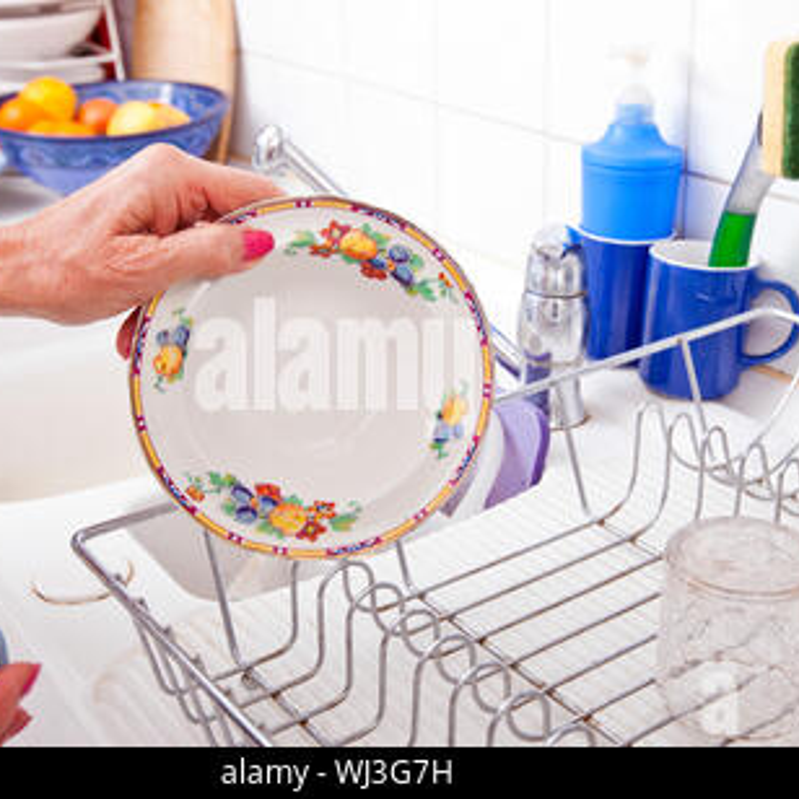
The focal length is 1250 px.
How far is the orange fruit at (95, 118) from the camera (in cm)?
138.2
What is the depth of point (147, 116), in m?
1.348
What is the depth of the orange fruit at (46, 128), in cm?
134.6
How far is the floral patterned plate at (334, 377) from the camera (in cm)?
70.6
